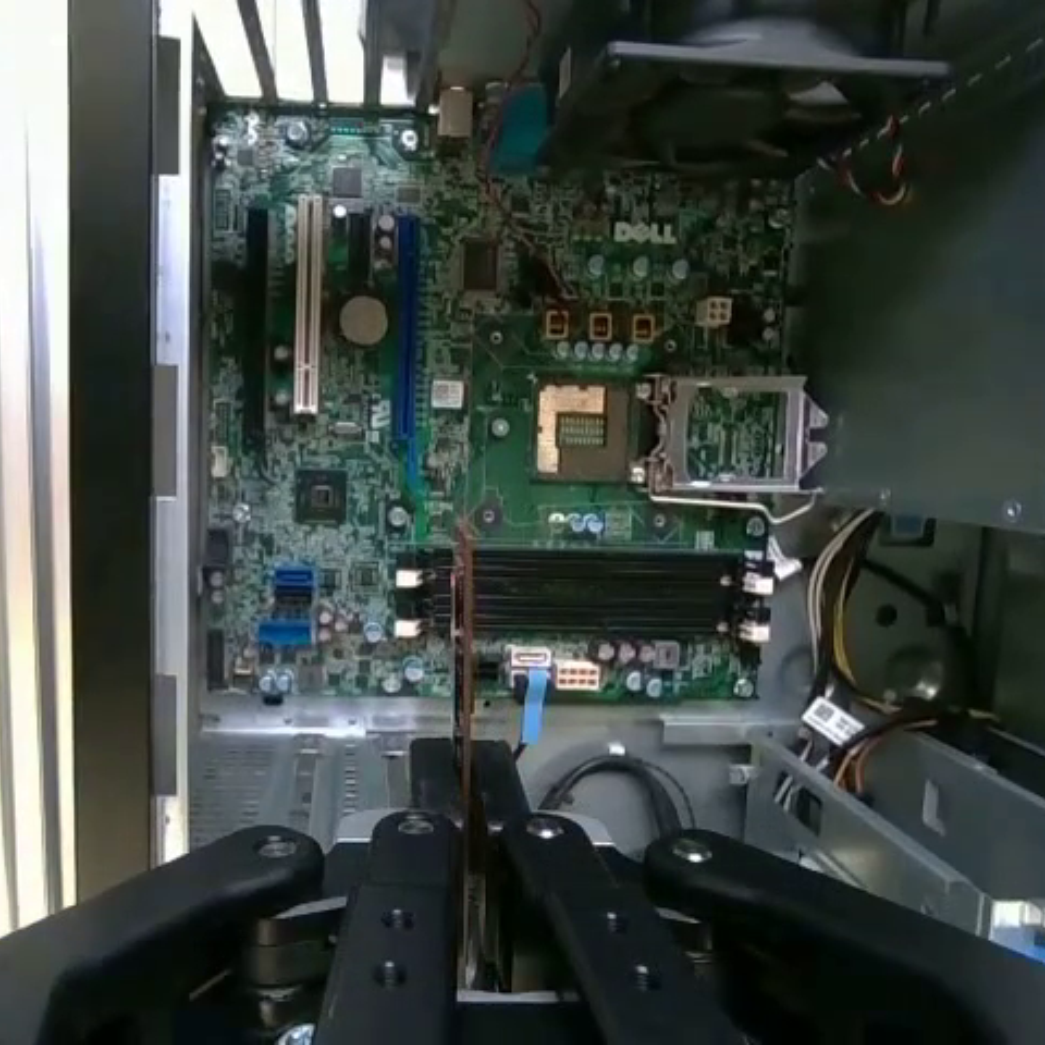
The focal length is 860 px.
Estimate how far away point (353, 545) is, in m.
0.37
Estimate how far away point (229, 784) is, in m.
0.33
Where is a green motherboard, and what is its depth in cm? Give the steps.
Position in the image: (449, 347)
Edge pixels: (482, 688), (501, 179)
Apparent size = sqrt((501 - 482)^2 + (688 - 179)^2) = 509 px
Actual size: about 21.4 cm
Depth = focal length * actual size / apparent size = 860 * 21.4 / 509 = 36.2 cm
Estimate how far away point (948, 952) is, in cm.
8.5
